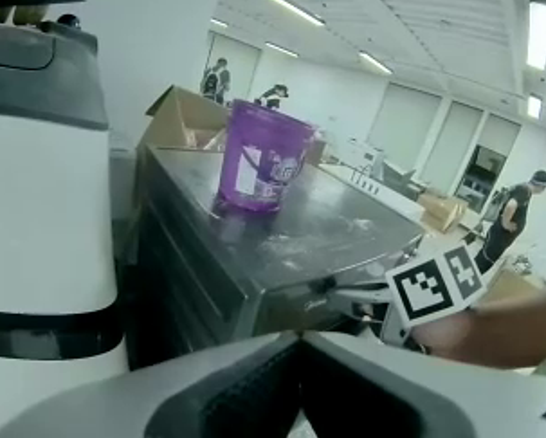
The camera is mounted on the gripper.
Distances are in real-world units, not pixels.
Straight-line distance, the point at (269, 136) to the point at (482, 343): 40.3 cm.
Between the point at (530, 134) and the point at (128, 18), the more distant from the lens is the point at (530, 134).
The point at (170, 123) sits 108.3 cm from the camera.
The picture puts the point at (269, 136) at a depth of 43.3 cm.
